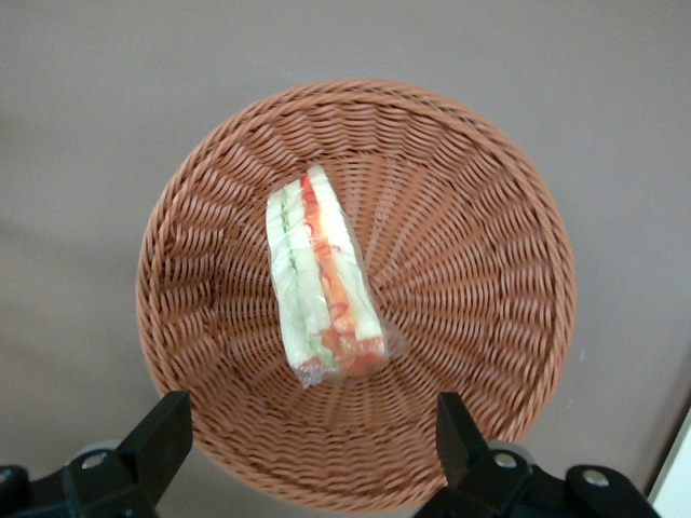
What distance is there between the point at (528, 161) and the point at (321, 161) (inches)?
Estimated: 5.6 in.
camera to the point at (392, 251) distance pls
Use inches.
12.4 in from the camera.
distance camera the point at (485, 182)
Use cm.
That's 29.1 cm.
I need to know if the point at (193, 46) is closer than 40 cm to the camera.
Yes
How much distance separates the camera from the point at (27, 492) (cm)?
Around 10.0 cm.
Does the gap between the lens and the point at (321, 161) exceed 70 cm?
No
